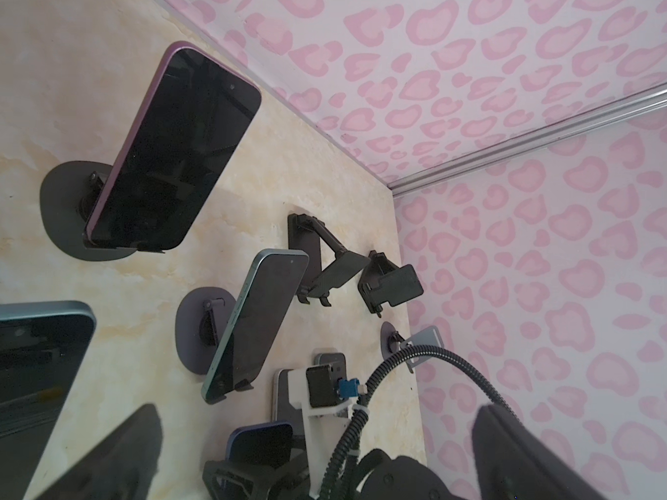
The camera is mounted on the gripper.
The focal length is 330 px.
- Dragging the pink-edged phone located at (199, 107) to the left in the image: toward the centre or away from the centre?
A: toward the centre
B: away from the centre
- B
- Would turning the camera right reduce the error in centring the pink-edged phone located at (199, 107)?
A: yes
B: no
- B
